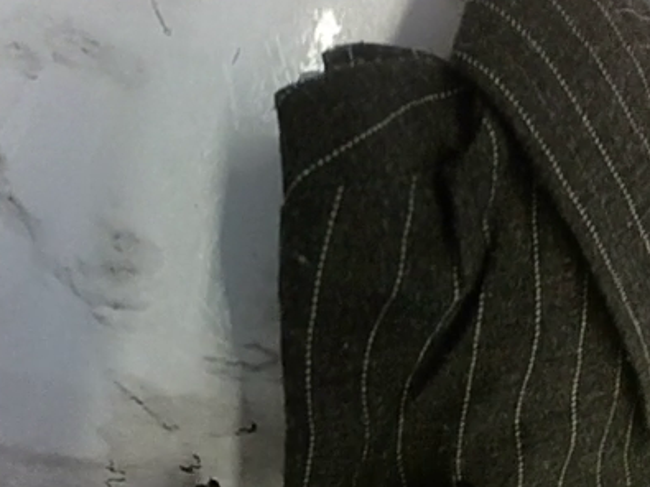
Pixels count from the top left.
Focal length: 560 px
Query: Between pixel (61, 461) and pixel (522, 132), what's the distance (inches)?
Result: 4.1 in
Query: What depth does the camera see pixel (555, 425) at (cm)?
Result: 9.2 cm
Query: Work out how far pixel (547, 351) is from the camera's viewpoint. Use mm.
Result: 91 mm
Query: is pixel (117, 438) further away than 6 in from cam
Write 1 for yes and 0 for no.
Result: 0
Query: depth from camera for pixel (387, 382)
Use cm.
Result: 8.8 cm
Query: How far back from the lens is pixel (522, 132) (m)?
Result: 0.085 m
